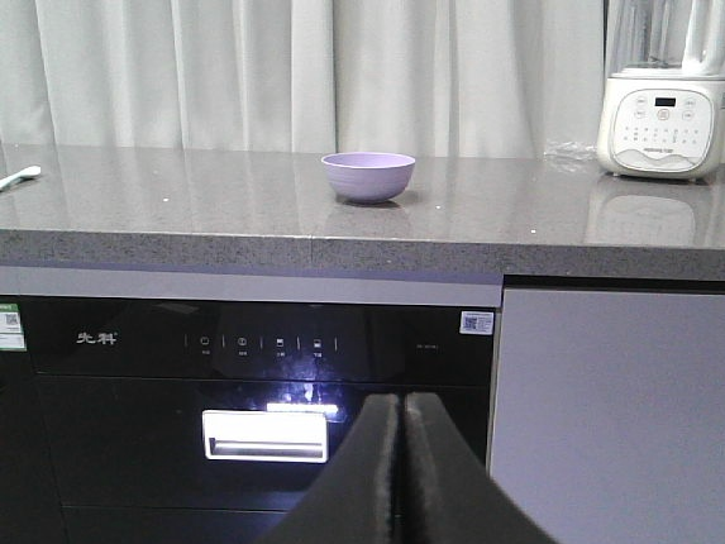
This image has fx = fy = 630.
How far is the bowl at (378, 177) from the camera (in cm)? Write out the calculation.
True size ≈ 11.0 cm
Edges: (328, 177), (409, 177)
Apparent size = 409 - 328 = 81 px
Depth = focal length × true size / apparent size = 630 × 11.0 / 81 = 85.6 cm
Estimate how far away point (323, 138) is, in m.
1.311
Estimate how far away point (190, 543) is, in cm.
90.6
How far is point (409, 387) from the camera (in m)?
0.807
